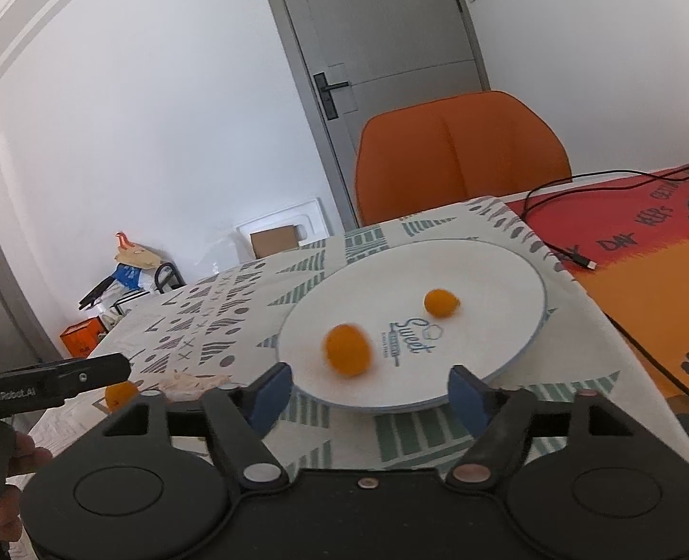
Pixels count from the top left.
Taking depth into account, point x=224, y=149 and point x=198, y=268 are 0.68 meters apart.
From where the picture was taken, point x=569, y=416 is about 0.07 meters away.
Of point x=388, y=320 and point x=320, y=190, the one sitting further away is point x=320, y=190.
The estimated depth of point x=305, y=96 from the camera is 1.51 meters.
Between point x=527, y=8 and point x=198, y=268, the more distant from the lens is point x=198, y=268.
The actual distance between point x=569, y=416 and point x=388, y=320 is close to 0.24 meters.
